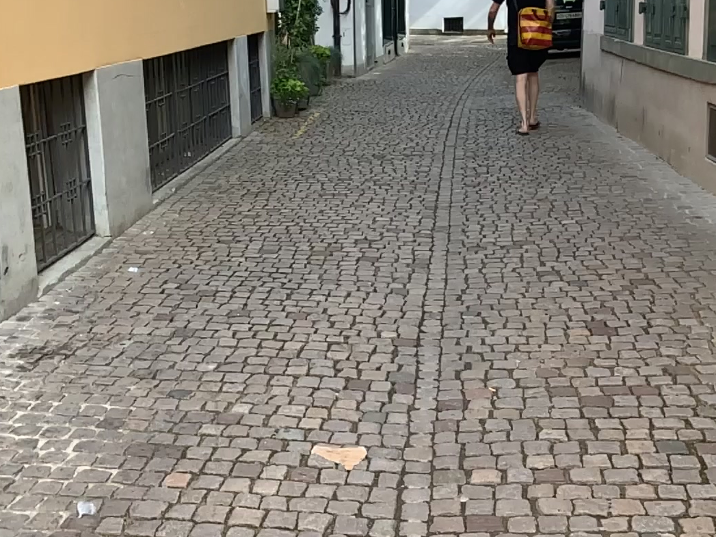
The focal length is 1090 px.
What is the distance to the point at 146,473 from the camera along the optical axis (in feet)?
11.3

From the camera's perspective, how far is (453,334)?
4772 millimetres

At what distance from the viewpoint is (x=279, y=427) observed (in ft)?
12.5

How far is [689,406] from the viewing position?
3.85 m

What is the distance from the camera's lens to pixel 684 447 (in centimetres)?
354

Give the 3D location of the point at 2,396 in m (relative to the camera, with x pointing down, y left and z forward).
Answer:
(0.48, 1.33, 4.05)

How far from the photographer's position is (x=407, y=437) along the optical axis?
147 inches

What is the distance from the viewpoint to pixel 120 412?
392cm

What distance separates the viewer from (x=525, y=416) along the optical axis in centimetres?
386

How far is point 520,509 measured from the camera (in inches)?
127
